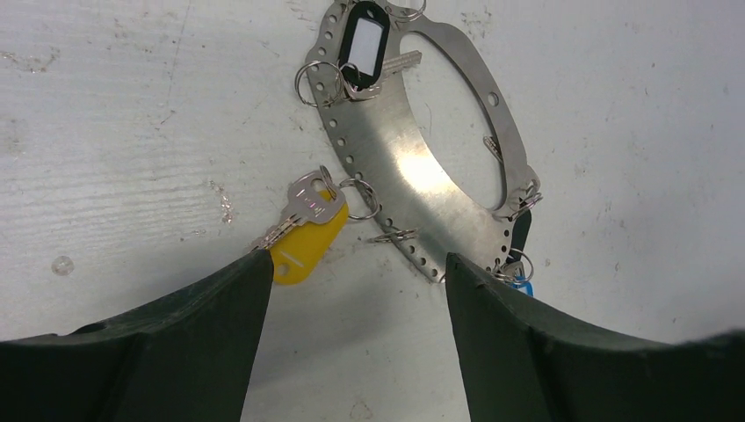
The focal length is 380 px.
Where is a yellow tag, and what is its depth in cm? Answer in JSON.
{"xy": [299, 251], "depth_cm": 17.0}
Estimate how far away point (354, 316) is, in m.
0.189
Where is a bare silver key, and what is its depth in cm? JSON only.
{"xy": [308, 208], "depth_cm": 17.5}
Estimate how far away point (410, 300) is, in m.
0.203
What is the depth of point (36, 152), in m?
0.137
